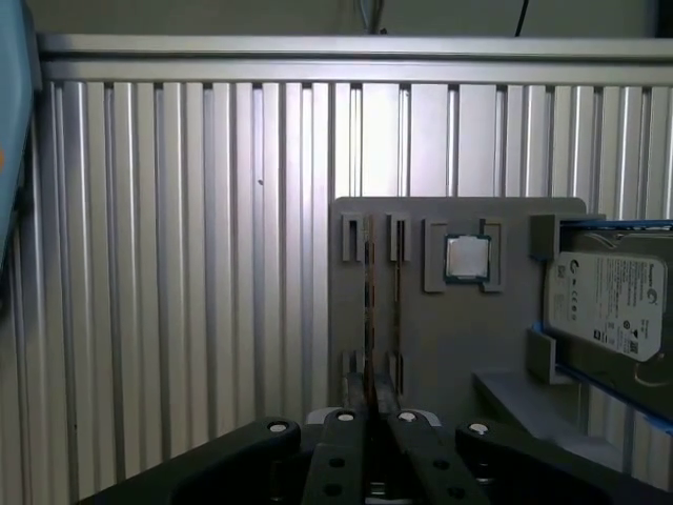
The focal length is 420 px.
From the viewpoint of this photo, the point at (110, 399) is 34.6 cm away.
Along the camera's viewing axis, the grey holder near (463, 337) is 33.7 cm out.
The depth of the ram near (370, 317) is 32.8 cm.
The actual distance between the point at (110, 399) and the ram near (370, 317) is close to 22.9 cm.
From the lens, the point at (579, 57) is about 32.9 cm away.
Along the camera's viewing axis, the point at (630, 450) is 35.3 cm out.
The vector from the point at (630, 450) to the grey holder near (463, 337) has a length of 18.1 cm.
